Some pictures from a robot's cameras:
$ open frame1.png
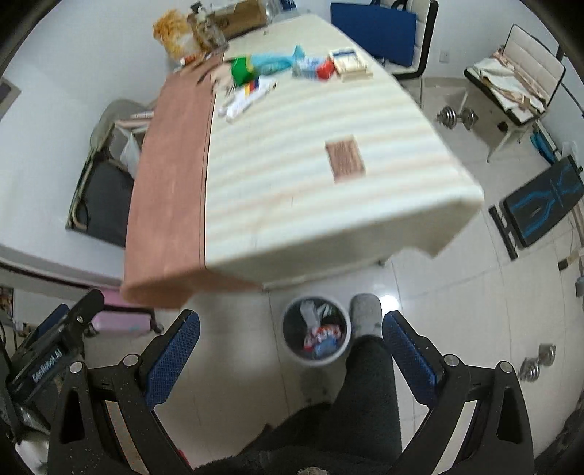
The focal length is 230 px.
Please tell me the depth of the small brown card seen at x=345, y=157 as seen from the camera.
It's 31.9 cm away.
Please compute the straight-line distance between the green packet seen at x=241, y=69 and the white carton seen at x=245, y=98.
I get 10.5 cm.
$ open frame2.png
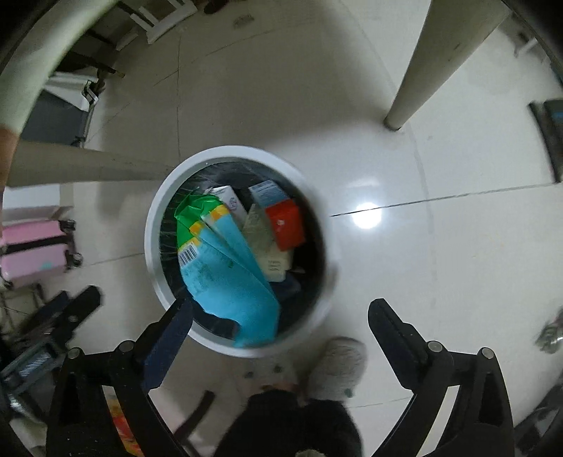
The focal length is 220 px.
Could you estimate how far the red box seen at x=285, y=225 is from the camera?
It's 21.5 cm away.
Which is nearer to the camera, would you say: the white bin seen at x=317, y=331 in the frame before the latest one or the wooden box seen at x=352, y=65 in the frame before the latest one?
The wooden box is closest.
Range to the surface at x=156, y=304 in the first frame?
I'd estimate 52.6 cm.
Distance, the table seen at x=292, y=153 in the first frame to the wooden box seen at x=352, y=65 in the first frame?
~26.5 cm
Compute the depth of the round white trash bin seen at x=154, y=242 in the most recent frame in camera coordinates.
Maybe 25.4 cm.
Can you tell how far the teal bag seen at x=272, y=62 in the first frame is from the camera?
Looks like 40.1 cm.
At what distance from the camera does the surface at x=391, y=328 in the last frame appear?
8.3 cm.
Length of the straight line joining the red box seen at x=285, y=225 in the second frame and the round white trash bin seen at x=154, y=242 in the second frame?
The distance is about 17.6 cm.
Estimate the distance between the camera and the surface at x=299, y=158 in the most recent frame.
About 43.2 cm.
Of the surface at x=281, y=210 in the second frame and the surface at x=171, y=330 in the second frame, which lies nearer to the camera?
The surface at x=171, y=330 in the second frame is closer.
